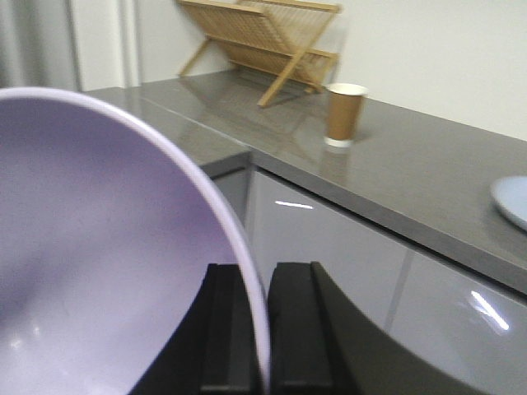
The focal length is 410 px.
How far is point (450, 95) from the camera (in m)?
1.22
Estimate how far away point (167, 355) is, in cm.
7.7
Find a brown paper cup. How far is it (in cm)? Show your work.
Location: (347, 96)
Edge pixels: (344, 145), (347, 84)
Size in pixels = √((347 − 344)² + (145 − 84)²) = 61 px
True size ≈ 15.0 cm
Depth = focal length × true size / size in pixels = 410 × 15.0 / 61 = 100.8 cm
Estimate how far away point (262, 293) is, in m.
0.10
